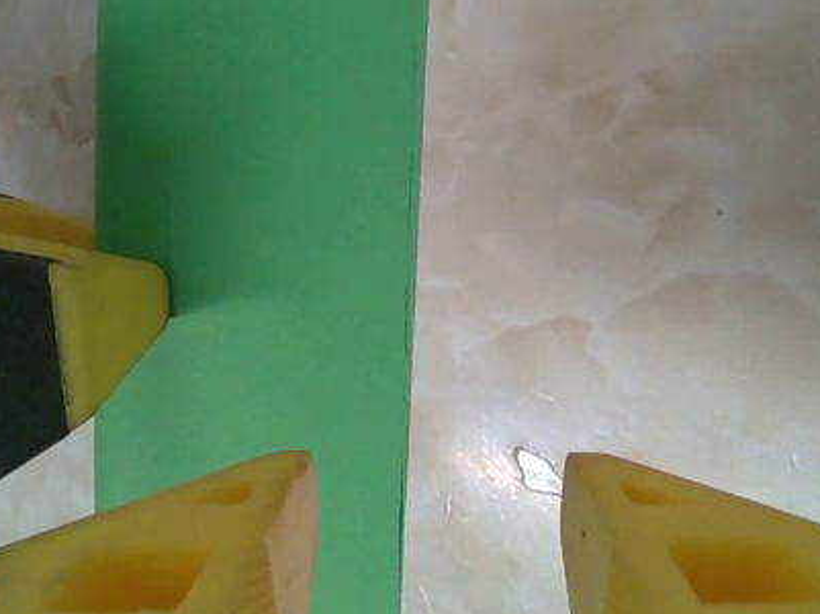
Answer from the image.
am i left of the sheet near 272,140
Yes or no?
no
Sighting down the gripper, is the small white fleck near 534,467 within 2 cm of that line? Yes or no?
no
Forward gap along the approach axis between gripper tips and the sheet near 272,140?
10.2 cm
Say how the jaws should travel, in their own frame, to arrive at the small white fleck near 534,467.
right 1.8 cm, down 3.9 cm and forward 4.3 cm
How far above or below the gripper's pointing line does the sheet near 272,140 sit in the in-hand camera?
up 0.2 cm
